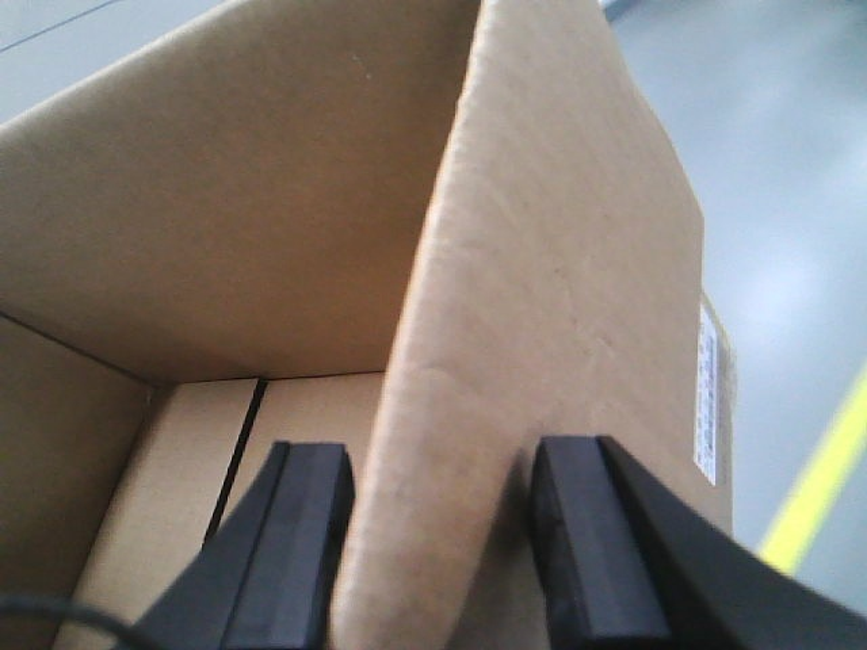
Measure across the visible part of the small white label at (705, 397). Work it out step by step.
Physical size: about 5.5 cm
Edge pixels: (704, 474), (708, 313)
Size in pixels = sqrt((708 - 704)^2 + (474 - 313)^2) = 161 px
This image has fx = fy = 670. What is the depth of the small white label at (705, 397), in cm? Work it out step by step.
Depth = focal length * physical size / size in pixels = 670 * 5.5 / 161 = 22.9 cm
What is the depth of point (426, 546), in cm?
9.3
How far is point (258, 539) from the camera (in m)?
0.084
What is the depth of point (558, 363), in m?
0.126
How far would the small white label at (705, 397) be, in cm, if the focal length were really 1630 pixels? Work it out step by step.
Depth = focal length * physical size / size in pixels = 1630 * 5.5 / 161 = 55.7 cm
